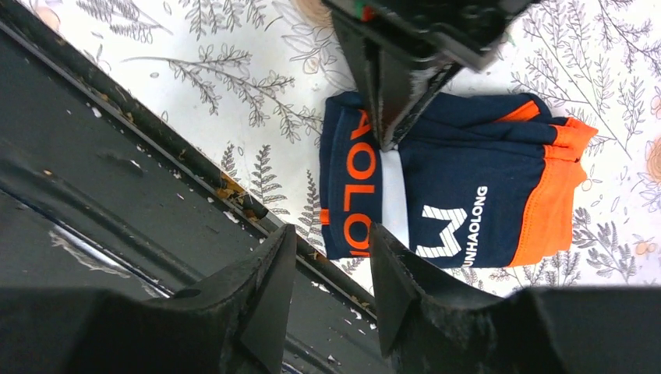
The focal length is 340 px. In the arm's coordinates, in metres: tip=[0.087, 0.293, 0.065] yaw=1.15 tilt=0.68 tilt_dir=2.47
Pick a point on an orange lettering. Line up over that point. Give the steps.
Orange lettering: at (358, 174)
Going straight down, the gripper lands at: (312, 199)
Offset right in the picture: about 0.022 m
Offset up in the picture: about 0.019 m
Picture right, in the arm's axes = (cos(yaw), sin(yaw)) = (cos(1.15), sin(1.15)) = (0.408, 0.913)
Picture up, in the arm's axes = (-sin(yaw), cos(yaw)) = (-0.913, 0.408)
Move = offset right * picture right + offset up * picture up = 0.022 * (0.408, 0.913) + 0.019 * (-0.913, 0.408) = (-0.008, 0.028) m
New position = tip + move = (0.087, 0.293) + (-0.008, 0.028) = (0.079, 0.321) m
Length of the move = sqrt((-0.008)^2 + 0.028^2) = 0.029 m
Lined up already (within 0.02 m)? 0.029 >= 0.02, so no
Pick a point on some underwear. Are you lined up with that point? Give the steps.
Underwear: at (467, 191)
Going straight down, the gripper lands at: (312, 199)
Offset right in the picture: about 0.088 m
Offset up in the picture: about 0.007 m
Picture right, in the arm's axes = (cos(yaw), sin(yaw)) = (cos(1.15), sin(1.15)) = (0.408, 0.913)
Picture up, in the arm's axes = (-sin(yaw), cos(yaw)) = (-0.913, 0.408)
Move = offset right * picture right + offset up * picture up = 0.088 * (0.408, 0.913) + 0.007 * (-0.913, 0.408) = (0.030, 0.083) m
New position = tip + move = (0.087, 0.293) + (0.030, 0.083) = (0.117, 0.376) m
Length of the move = sqrt(0.030^2 + 0.083^2) = 0.088 m
Lined up (within 0.02 m)? 0.088 >= 0.02, so no
